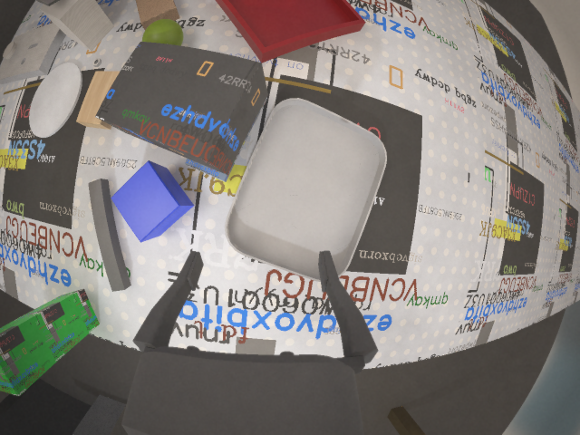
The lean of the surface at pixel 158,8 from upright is 89°.
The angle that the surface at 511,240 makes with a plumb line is 90°.
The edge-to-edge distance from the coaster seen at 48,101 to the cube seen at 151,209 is 0.14 m.
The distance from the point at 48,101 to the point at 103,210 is 0.18 m.
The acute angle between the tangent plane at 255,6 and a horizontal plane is 0°.
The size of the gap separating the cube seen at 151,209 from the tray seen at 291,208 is 0.03 m.
